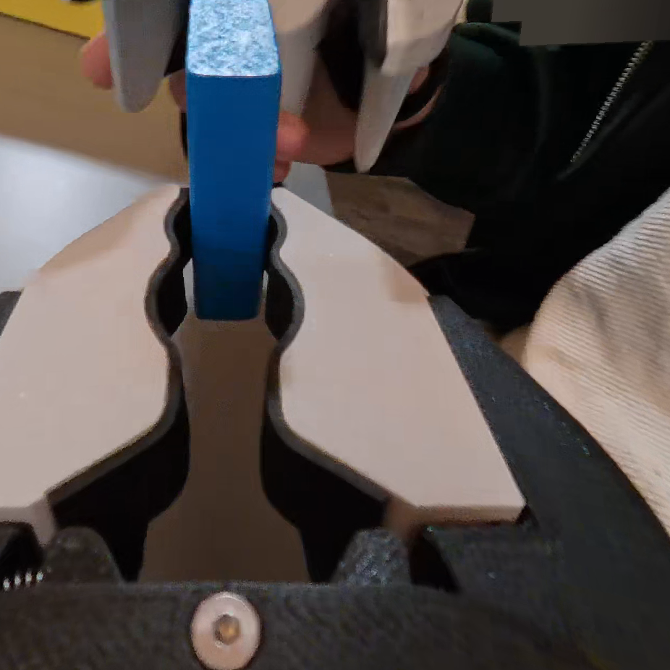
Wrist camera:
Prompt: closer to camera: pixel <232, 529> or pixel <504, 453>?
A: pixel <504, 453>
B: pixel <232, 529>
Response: A

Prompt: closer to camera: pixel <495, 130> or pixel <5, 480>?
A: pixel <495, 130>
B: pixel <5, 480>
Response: B

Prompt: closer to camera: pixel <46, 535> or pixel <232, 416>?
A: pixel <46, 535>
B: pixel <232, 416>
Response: A

